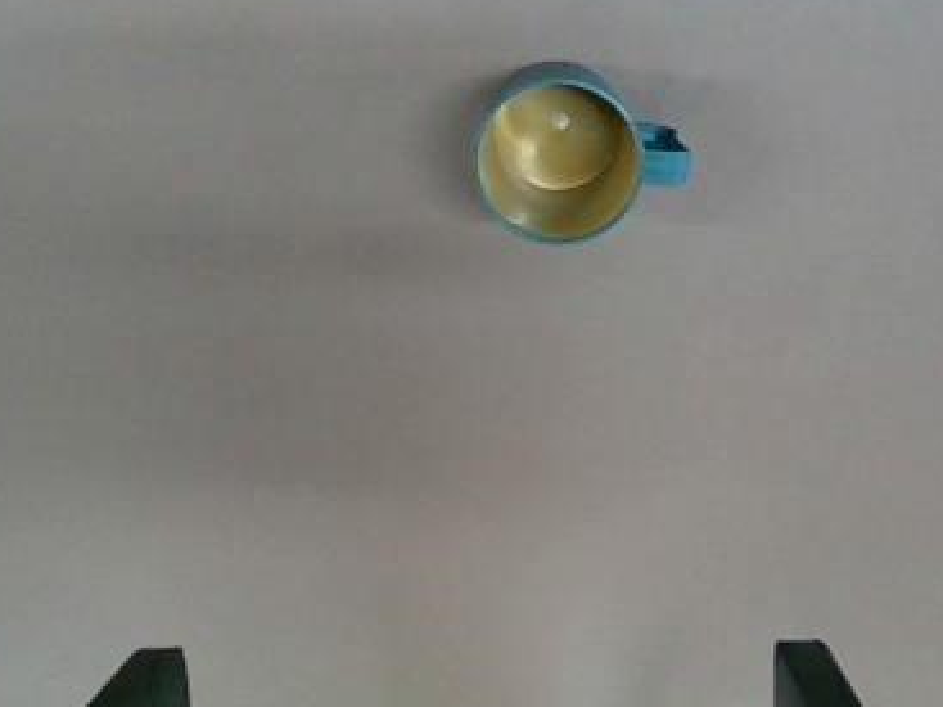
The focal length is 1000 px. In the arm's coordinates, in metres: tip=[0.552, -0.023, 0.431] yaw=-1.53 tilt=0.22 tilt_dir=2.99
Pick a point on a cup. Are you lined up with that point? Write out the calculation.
Cup: at (561, 152)
Where the gripper would land: (552, 158)
Offset right in the picture ≈ 0.005 m
Offset up in the picture ≈ 0.003 m
Picture right, in the arm's axes = (cos(yaw), sin(yaw)) = (cos(-1.53), sin(-1.53)) = (0.041, -0.999)
Picture up, in the arm's axes = (-sin(yaw), cos(yaw)) = (0.999, 0.041)
Move = offset right × picture right + offset up × picture up = 0.005 × (0.041, -0.999) + 0.003 × (0.999, 0.041) = (0.003, -0.005) m
Goal = tip + move = (0.552, -0.023) + (0.003, -0.005) = (0.555, -0.028) m
Length of the move = √(0.003² + (-0.005)²) = 0.006 m
Lined up (within 0.02 m)? 0.006 < 0.02, so yes
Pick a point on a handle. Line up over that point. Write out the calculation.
Handle: at (664, 152)
Where the gripper would land: (552, 158)
Offset right in the picture ≈ 0.060 m
Offset up in the picture ≈ 0.013 m
Picture right, in the arm's axes = (cos(yaw), sin(yaw)) = (cos(-1.53), sin(-1.53)) = (0.041, -0.999)
Picture up, in the arm's axes = (-sin(yaw), cos(yaw)) = (0.999, 0.041)
Move = offset right × picture right + offset up × picture up = 0.060 × (0.041, -0.999) + 0.013 × (0.999, 0.041) = (0.015, -0.059) m
Goal = tip + move = (0.552, -0.023) + (0.015, -0.059) = (0.567, -0.082) m
Length of the move = √(0.015² + (-0.059)²) = 0.061 m
Lined up already (within 0.02 m)? 0.061 ≥ 0.02, so no
